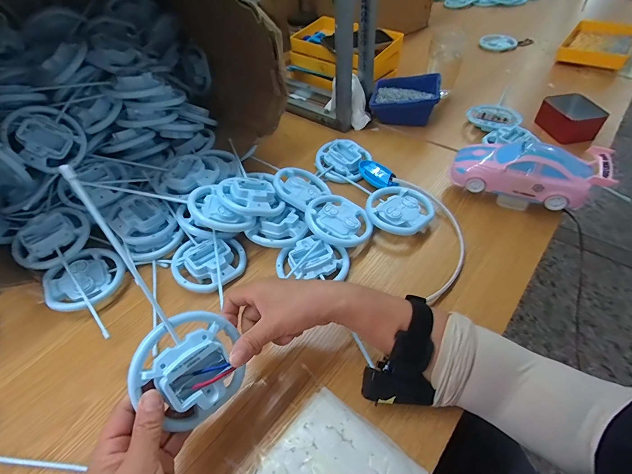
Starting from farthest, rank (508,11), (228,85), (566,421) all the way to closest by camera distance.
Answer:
(508,11), (228,85), (566,421)

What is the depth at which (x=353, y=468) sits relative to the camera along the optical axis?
33.1 centimetres

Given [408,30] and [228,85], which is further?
[408,30]

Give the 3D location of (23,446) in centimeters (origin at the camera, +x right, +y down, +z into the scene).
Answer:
(-32.5, 23.3, 37.2)

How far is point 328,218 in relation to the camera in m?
0.509

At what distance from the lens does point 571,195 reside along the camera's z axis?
46.8 centimetres

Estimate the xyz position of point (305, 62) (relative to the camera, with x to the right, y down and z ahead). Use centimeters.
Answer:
(-2.5, -43.3, 83.2)

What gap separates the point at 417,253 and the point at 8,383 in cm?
57.6

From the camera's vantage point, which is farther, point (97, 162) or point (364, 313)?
point (97, 162)

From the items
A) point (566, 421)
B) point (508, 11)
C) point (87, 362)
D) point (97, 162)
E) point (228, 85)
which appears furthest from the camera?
point (508, 11)

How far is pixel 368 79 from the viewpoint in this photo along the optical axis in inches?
26.58

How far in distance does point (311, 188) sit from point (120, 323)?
1.135 feet

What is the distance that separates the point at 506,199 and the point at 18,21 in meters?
0.857

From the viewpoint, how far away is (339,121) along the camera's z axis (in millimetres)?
711

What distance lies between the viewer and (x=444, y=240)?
0.512 metres

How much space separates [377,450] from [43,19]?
802mm

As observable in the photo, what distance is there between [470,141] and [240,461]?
2.196 feet

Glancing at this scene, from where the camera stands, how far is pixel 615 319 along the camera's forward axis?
1165 millimetres

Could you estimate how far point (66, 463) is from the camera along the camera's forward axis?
0.350 meters

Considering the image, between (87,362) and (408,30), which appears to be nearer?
(87,362)

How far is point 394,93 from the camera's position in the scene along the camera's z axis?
0.714 metres

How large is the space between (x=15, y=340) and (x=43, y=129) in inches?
12.32

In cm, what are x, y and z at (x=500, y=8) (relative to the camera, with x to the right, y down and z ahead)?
(54.2, -67.2, 98.5)
